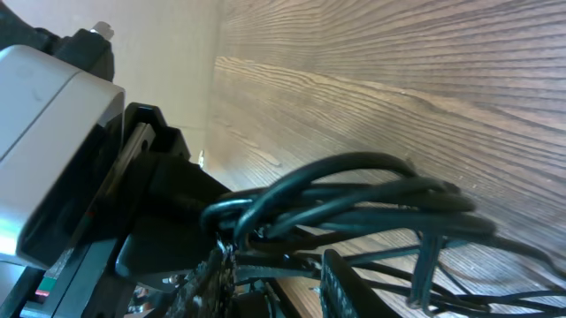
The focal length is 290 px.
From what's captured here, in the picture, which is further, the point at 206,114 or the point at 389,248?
the point at 206,114

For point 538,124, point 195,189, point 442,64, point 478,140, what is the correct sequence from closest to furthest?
point 195,189 → point 538,124 → point 478,140 → point 442,64

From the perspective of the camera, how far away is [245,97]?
0.657m

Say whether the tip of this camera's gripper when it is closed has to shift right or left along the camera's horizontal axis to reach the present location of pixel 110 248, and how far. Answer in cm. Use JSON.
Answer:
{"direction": "left", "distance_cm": 5.9}

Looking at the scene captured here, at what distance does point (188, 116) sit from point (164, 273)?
32.58 inches

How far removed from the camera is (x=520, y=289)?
21.5cm

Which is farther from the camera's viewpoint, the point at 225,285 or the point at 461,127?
the point at 461,127

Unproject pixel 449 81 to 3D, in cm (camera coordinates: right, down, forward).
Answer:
(15.7, -7.0, 26.4)

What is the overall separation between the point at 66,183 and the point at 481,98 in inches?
11.25

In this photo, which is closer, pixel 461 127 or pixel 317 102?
pixel 461 127

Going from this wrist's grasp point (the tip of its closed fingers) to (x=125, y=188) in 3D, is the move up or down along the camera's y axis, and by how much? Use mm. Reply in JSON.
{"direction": "up", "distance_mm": 22}

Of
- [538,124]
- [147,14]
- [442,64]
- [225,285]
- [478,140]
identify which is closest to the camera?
[225,285]

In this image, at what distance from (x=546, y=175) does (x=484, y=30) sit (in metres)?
0.127

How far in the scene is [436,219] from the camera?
9.9 centimetres

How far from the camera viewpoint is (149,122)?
5.55 inches

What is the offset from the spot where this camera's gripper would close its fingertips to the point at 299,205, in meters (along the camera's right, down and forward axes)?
(0.007, -0.017, 0.010)

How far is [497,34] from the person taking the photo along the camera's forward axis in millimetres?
231

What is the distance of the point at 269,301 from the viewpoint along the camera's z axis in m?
0.471

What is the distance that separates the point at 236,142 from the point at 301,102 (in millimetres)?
270

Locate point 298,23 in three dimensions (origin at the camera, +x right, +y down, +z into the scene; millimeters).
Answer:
(30, -224, 478)

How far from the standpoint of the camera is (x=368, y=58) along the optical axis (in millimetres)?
348

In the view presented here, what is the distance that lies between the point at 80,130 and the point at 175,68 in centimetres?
83.4

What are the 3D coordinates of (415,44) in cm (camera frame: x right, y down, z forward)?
(13.9, -11.7, 29.5)

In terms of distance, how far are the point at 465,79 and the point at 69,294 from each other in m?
0.304

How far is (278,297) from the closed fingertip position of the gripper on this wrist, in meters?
0.427

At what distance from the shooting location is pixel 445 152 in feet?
0.871

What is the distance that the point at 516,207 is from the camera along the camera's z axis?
21.8 cm
